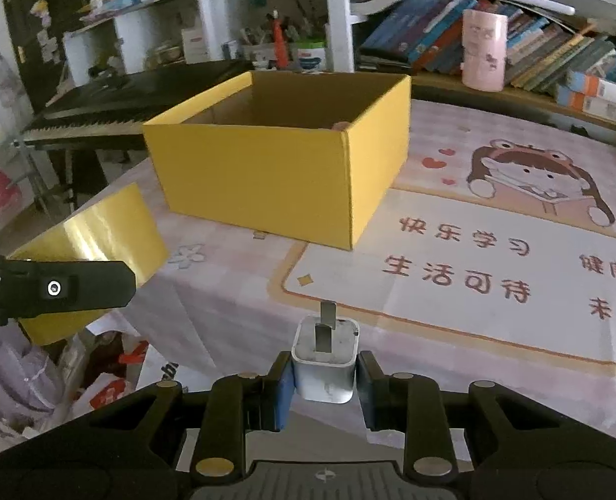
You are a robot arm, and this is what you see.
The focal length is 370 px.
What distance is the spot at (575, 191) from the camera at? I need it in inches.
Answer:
15.7 inches.
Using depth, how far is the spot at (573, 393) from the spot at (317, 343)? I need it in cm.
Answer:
21.8 centimetres.
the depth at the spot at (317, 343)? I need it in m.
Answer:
0.118 metres.
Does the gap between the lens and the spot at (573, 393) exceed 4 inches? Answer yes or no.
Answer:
Yes.
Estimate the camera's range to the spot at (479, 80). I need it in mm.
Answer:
610 millimetres.
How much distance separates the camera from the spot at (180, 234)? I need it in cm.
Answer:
39.4 centimetres.
